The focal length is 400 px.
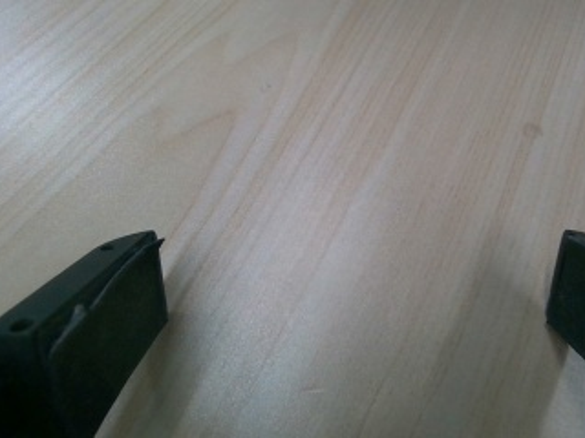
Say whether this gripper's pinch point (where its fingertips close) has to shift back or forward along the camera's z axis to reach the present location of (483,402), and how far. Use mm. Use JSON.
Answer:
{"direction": "back", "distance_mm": 26}

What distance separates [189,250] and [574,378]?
0.099 m

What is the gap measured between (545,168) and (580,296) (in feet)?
0.178

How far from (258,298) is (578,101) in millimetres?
119

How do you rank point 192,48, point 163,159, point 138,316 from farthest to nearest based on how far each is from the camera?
point 192,48 → point 163,159 → point 138,316

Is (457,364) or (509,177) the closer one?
(457,364)

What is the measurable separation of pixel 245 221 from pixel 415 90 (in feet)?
0.233

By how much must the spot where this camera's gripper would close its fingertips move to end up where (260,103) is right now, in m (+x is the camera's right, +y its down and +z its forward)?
(-0.027, -0.045, 0.016)

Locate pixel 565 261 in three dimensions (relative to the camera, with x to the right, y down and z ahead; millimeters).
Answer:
(54, 9, 75)

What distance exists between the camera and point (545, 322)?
3.68 inches

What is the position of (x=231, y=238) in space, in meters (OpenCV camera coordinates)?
(-0.016, 0.005, 0.109)

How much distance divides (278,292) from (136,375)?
0.038 metres

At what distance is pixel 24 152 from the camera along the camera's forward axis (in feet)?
0.412

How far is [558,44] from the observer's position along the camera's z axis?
0.135 metres

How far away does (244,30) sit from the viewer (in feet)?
0.476

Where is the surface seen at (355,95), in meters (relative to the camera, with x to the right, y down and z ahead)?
(0.021, -0.040, 0.129)

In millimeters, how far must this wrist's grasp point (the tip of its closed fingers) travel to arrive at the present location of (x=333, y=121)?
40

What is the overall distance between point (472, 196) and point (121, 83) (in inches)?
4.66

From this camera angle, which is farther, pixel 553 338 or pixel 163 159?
pixel 163 159

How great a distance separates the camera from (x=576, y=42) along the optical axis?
0.135 metres

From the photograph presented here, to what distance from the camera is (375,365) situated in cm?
9.2

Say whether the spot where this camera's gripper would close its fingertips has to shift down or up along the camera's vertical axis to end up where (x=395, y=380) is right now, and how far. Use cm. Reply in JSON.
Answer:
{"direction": "down", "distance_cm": 3.0}

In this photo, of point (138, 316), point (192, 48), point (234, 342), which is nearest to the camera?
point (138, 316)

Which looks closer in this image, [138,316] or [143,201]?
[138,316]

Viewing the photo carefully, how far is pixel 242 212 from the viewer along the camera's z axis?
112 millimetres

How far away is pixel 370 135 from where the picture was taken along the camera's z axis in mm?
121

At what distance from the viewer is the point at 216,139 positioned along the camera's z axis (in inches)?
4.87
